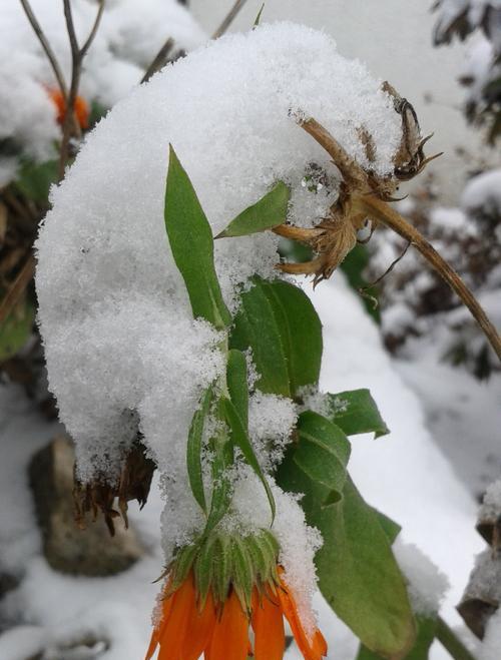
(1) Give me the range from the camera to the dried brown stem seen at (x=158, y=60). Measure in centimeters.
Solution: Roughly 32.8 cm from the viewpoint.
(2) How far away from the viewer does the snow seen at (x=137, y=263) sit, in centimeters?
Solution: That's 22.9 cm.
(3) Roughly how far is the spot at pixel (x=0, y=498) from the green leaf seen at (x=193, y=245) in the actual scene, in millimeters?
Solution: 300 mm
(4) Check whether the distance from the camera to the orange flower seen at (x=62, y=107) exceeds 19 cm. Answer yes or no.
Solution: yes
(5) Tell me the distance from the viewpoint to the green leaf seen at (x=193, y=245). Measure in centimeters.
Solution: It's about 20.5 cm away.
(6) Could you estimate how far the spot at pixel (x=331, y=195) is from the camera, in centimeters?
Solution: The depth is 23.1 cm.
